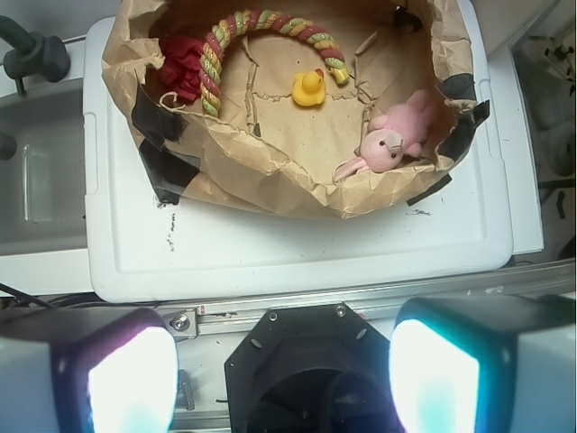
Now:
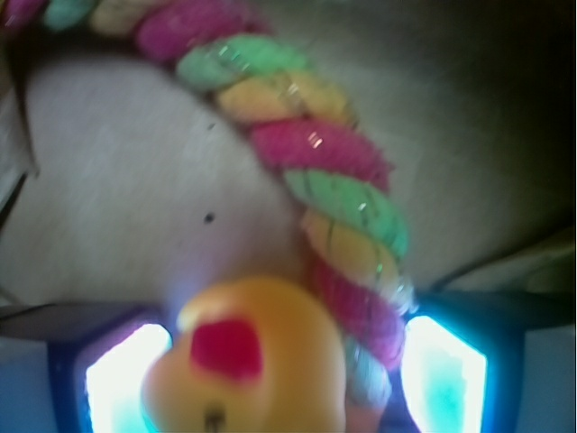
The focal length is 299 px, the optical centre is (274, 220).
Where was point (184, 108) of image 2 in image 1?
[280, 41]
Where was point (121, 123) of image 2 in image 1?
[268, 49]
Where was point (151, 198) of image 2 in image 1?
[280, 62]
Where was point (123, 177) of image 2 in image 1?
[272, 60]
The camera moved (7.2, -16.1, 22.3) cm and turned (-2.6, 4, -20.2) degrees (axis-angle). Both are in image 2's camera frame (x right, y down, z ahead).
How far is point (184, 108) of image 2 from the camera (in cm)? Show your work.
In image 1: (280, 41)
Lens distortion: small
Without the rotation = (280, 41) rotated by (2.6, -4, 20.2) degrees = (325, 33)
Shift in x = 325 - 184 = 141 px
Pixels from centre = 325 - 274 = 51 px
Depth = (focal length · move right - pixels from centre · move ahead) / shift = (299 · 7.2 - 51 · 22.3) / 141 = (2152.8 - 1137.3) / 141 = 1015.5 / 141 = 7.2 cm
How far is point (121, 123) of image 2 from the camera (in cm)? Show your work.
In image 1: (268, 49)
Lens distortion: small
Without the rotation = (268, 49) rotated by (2.6, -4, 20.2) degrees = (310, 36)
Shift in x = 310 - 121 = 189 px
Pixels from centre = 310 - 274 = 36 px
Depth = (focal length · move right - pixels from centre · move ahead) / shift = (299 · 7.2 - 36 · 22.3) / 189 = (2152.8 - 802.8) / 189 = 1350 / 189 = 7.1 cm
